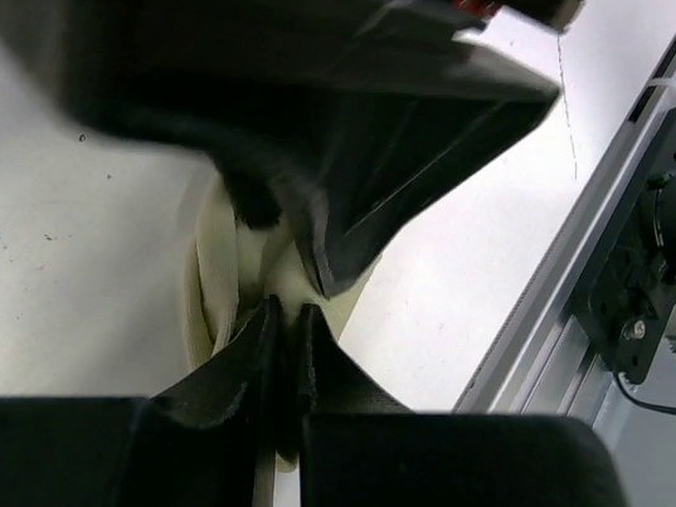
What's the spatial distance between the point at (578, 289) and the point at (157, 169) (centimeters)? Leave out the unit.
22.1

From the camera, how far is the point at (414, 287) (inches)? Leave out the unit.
8.2

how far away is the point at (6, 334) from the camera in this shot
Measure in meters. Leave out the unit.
0.125

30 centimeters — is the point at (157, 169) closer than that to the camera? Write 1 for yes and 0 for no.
1

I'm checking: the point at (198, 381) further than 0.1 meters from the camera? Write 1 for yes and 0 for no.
0

